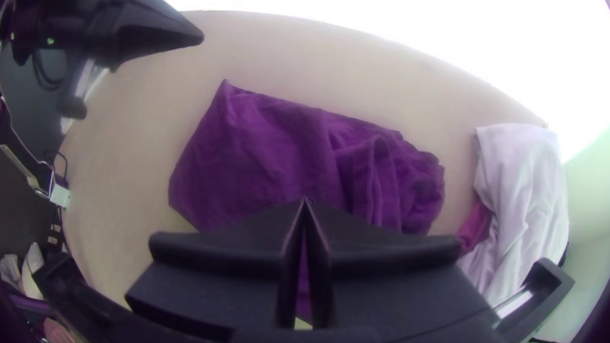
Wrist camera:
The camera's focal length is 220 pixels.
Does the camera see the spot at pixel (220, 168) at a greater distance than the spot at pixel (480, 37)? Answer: No.
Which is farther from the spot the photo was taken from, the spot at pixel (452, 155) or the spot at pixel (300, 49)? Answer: The spot at pixel (300, 49).
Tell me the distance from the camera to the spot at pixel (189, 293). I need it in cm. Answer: About 3.6 centimetres.
